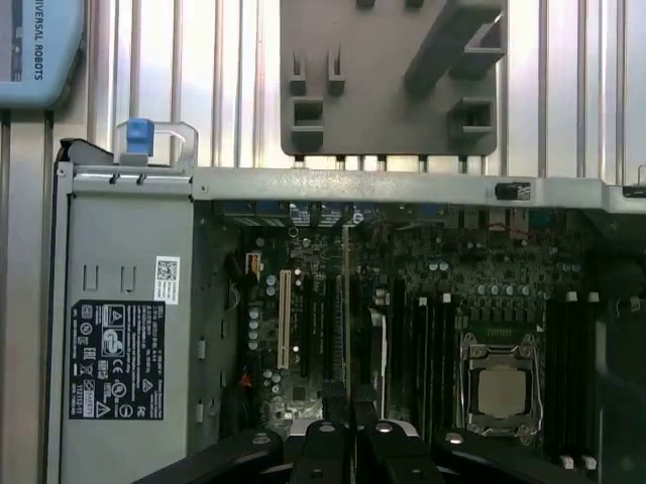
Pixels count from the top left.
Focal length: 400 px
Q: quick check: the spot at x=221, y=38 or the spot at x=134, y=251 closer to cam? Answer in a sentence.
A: For the spot at x=221, y=38 versus the spot at x=134, y=251, closer to the camera is the spot at x=134, y=251.
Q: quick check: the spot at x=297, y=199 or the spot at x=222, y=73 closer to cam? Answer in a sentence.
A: For the spot at x=297, y=199 versus the spot at x=222, y=73, closer to the camera is the spot at x=297, y=199.
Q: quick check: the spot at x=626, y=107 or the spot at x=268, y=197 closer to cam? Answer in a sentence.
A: For the spot at x=626, y=107 versus the spot at x=268, y=197, closer to the camera is the spot at x=268, y=197.
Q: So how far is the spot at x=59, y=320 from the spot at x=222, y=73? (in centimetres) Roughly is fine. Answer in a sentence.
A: Measured point to point, the spot at x=59, y=320 and the spot at x=222, y=73 are 27 centimetres apart.
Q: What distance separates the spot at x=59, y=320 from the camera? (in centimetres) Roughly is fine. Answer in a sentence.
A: The distance from the camera to the spot at x=59, y=320 is 21 centimetres.
